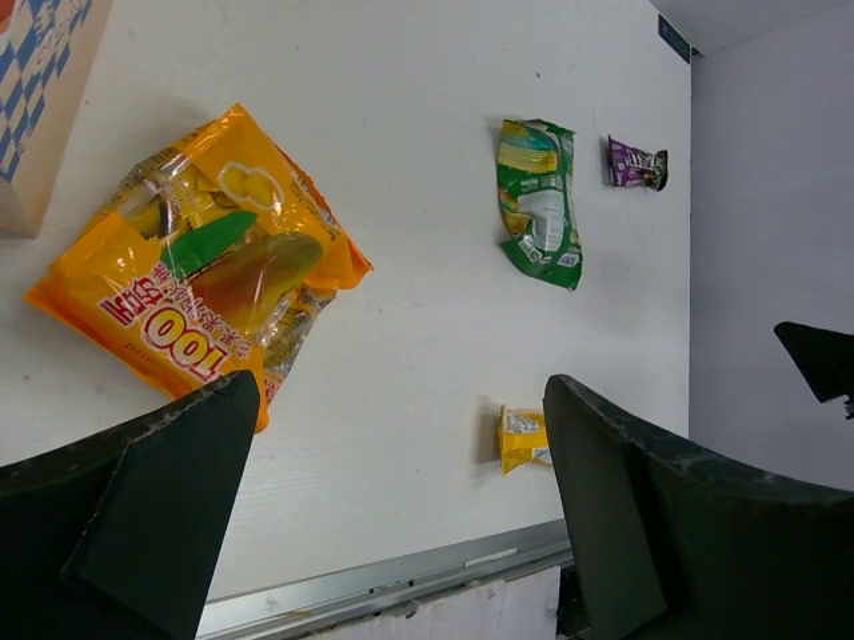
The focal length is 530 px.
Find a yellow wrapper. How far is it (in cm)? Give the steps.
Position in the image: (523, 443)
Endpoints: (517, 410), (525, 461)
Size in pixels = sqrt((525 - 517)**2 + (461 - 410)**2) = 52 px
Physical size ~ 4.8 cm
Depth = focal length * physical size / size in pixels = 530 * 4.8 / 52 = 48.9 cm
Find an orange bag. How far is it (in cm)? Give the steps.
Position in the image: (200, 276)
Endpoints: (137, 372), (286, 155)
Size in pixels = sqrt((286 - 137)**2 + (372 - 155)**2) = 263 px
Physical size ~ 14.3 cm
Depth = focal length * physical size / size in pixels = 530 * 14.3 / 263 = 28.8 cm
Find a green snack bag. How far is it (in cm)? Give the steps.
Position in the image: (535, 150)
Endpoints: (533, 120), (544, 281)
Size in pixels = sqrt((544 - 533)**2 + (281 - 120)**2) = 161 px
Physical size ~ 16.1 cm
Depth = focal length * physical size / size in pixels = 530 * 16.1 / 161 = 53.0 cm
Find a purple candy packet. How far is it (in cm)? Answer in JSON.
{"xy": [635, 167], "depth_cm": 65.7}
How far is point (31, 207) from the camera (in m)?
0.239
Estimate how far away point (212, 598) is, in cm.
33.2
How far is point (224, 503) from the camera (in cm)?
12.6
